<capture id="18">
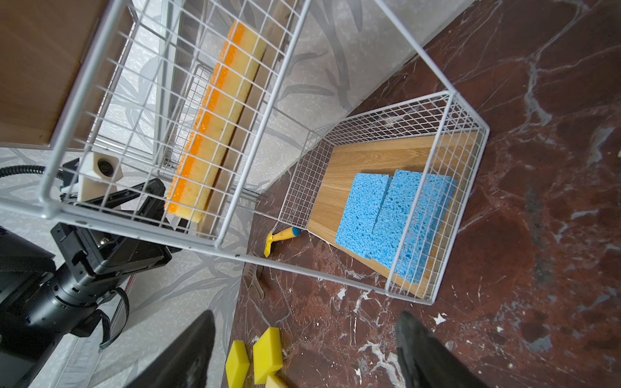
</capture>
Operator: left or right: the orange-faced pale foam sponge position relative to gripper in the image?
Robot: Left.
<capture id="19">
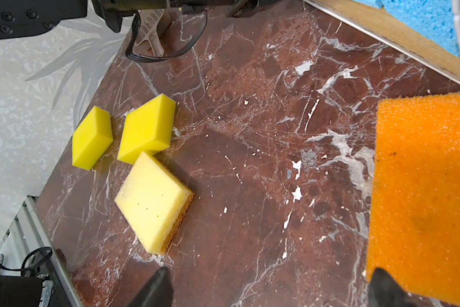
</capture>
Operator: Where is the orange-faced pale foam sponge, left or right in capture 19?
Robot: Right.
